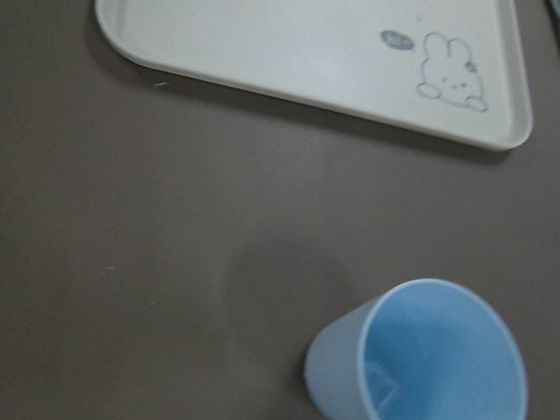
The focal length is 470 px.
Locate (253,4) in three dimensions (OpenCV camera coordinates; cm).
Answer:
(-1.8, -13.9, 32.2)

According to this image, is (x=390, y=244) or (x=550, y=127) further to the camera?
(x=550, y=127)

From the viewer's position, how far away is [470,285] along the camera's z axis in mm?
308

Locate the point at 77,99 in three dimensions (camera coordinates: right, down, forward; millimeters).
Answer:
(-113, -62, 263)

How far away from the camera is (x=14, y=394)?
0.209 metres

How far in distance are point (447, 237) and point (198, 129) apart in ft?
0.574

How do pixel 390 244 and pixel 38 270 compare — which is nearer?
pixel 38 270

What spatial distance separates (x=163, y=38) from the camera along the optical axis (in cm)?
29.2

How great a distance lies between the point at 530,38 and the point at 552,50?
2.3cm

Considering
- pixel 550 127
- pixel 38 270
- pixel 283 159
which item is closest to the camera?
pixel 38 270

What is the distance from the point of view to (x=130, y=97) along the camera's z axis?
0.274 m

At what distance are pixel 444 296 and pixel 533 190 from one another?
0.633 ft

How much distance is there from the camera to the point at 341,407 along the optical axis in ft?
0.660

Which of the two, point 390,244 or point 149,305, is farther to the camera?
point 390,244

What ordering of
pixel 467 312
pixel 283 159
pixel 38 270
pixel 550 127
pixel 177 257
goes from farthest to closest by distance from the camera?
pixel 550 127
pixel 283 159
pixel 177 257
pixel 38 270
pixel 467 312

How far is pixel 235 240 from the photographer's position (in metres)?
0.267

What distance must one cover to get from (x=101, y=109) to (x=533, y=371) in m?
0.308

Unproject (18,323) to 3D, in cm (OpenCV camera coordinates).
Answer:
(-12.3, 5.4, 21.9)

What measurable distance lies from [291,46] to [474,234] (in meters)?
0.177

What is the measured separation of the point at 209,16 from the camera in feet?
1.010

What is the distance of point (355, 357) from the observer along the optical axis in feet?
0.598

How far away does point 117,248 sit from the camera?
244 millimetres

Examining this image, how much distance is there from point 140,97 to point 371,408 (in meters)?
0.208
